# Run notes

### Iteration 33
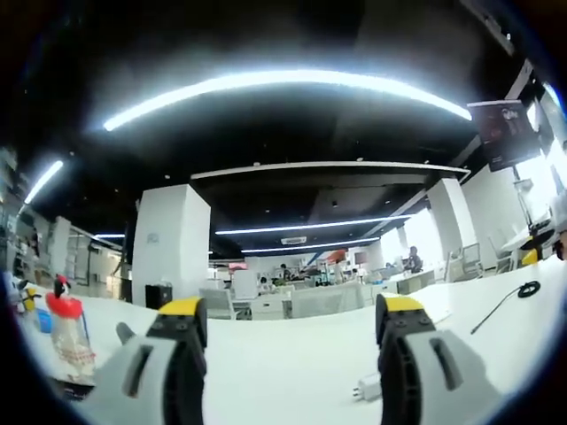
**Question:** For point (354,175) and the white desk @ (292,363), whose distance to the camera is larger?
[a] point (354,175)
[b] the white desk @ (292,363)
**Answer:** a


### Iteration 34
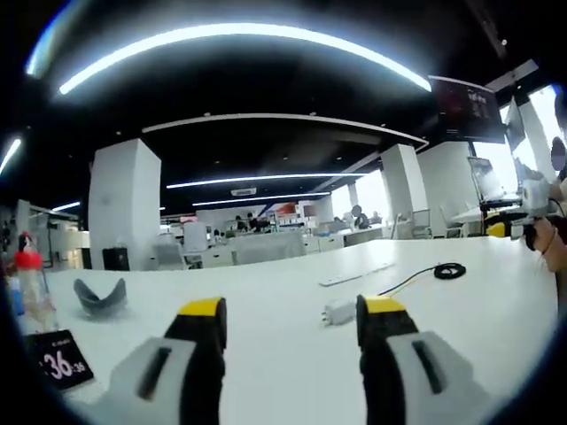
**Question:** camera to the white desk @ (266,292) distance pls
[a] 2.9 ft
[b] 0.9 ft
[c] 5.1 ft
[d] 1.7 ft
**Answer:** d

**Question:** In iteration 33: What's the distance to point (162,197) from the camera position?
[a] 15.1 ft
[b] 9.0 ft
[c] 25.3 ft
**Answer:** b

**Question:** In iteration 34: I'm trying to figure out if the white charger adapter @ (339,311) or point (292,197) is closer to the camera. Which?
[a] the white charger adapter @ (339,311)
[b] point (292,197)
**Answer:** a

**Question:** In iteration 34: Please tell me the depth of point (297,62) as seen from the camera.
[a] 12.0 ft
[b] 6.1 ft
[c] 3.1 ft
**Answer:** b

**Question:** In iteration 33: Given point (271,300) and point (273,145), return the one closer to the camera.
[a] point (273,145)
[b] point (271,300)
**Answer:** b

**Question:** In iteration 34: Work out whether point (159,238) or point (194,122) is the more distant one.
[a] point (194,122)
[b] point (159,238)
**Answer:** a

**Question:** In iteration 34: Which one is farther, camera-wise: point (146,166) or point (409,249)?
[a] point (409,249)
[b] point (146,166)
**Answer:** b

